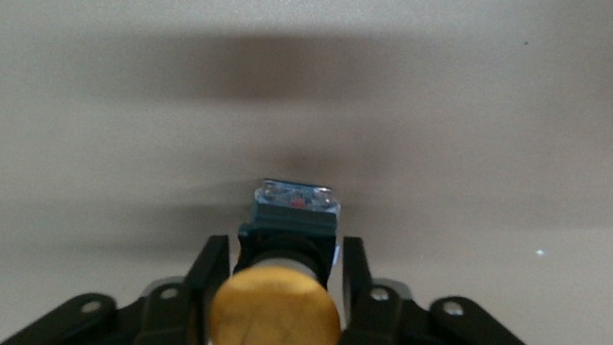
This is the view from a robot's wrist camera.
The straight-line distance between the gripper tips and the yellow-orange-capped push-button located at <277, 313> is 2.1in.
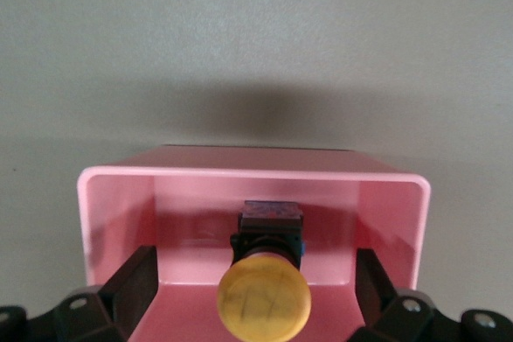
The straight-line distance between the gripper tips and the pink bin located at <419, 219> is 3.0in.
